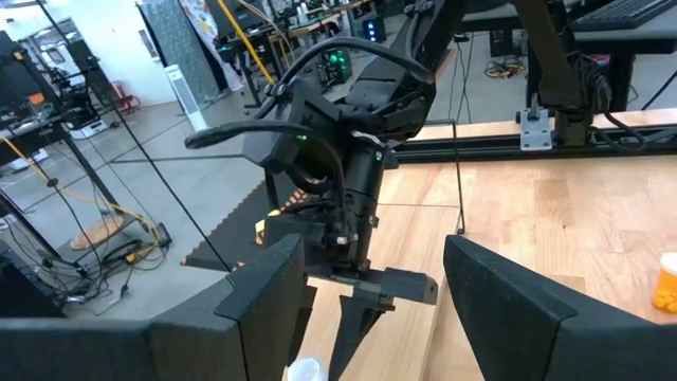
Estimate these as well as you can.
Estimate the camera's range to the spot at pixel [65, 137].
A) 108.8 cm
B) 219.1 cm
B) 219.1 cm

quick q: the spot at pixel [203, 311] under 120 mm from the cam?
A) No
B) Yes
B) Yes

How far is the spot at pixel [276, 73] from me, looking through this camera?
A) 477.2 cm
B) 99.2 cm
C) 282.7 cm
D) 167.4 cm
A) 477.2 cm

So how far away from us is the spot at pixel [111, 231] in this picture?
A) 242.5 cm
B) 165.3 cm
A) 242.5 cm

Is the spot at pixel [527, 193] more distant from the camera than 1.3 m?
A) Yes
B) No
B) No

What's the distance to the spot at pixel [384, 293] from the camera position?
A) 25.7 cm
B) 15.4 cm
A) 25.7 cm

